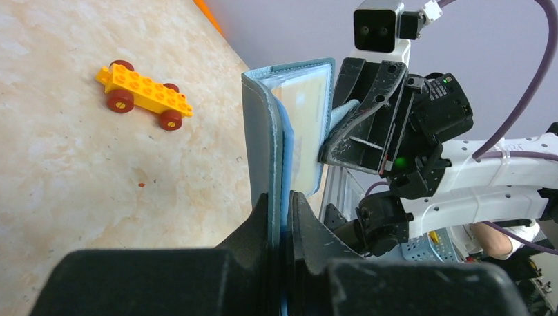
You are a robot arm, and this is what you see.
Please compare the spot at pixel (x=336, y=117) and the spot at pixel (x=174, y=22) and say which is nearer to the camera. Answer in a sentence.
Answer: Of the spot at pixel (x=336, y=117) and the spot at pixel (x=174, y=22), the shallower in depth is the spot at pixel (x=336, y=117).
Let me check the distance from the spot at pixel (x=349, y=239) to the spot at pixel (x=174, y=22). Answer in a sentence.
Answer: The vector from the spot at pixel (x=349, y=239) to the spot at pixel (x=174, y=22) has a length of 49.4 centimeters.
Along the viewing direction, how far away is the spot at pixel (x=508, y=103)? Answer in a sentence.
Answer: Relative to the camera, the spot at pixel (x=508, y=103) sits at a depth of 64.2 centimeters.
Say the depth of the spot at pixel (x=195, y=8). Answer in a sentence.
Answer: The scene depth at the spot at pixel (x=195, y=8) is 63.4 centimeters.
Which is farther from the spot the photo was taken from, the spot at pixel (x=329, y=241) or the spot at pixel (x=524, y=164)? Answer in a sentence.
Answer: Depth comparison of the spot at pixel (x=329, y=241) and the spot at pixel (x=524, y=164): the farther is the spot at pixel (x=524, y=164).
What's the as-the-crow-flies distance from the spot at pixel (x=195, y=8) to the spot at pixel (x=329, y=241)? Reply in plain English.
Answer: Straight-line distance, the spot at pixel (x=195, y=8) to the spot at pixel (x=329, y=241): 66.9 centimeters.
camera to the spot at pixel (x=349, y=239) distance pls
Answer in a sentence.
Answer: The distance between the lens and the spot at pixel (x=349, y=239) is 50.7 centimeters.
